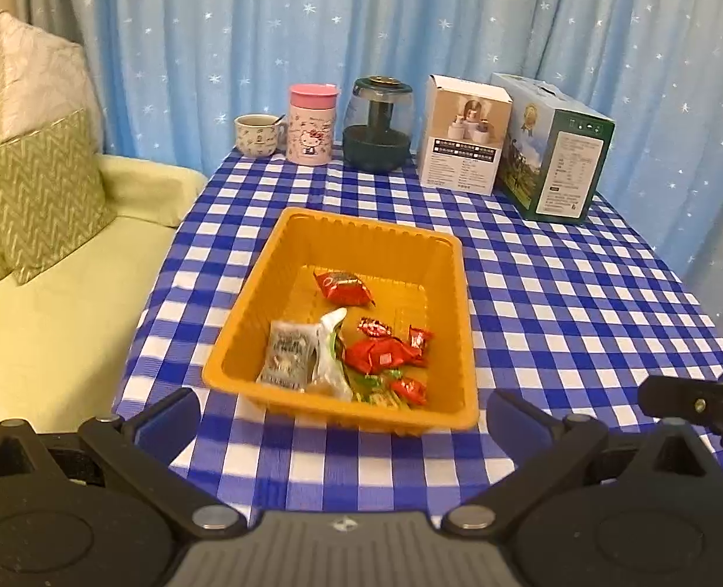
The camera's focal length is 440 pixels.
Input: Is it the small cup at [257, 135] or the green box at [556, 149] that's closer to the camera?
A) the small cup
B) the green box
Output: B) the green box
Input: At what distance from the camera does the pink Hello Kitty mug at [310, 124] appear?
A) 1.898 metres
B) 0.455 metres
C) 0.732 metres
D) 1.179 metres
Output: C) 0.732 metres
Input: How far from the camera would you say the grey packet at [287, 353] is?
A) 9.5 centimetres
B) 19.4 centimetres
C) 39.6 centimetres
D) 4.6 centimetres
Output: C) 39.6 centimetres
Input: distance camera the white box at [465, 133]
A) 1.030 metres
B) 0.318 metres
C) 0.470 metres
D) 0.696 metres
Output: D) 0.696 metres
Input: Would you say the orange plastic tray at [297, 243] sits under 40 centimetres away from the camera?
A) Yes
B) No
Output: B) No
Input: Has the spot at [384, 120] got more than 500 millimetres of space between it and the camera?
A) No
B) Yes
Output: B) Yes
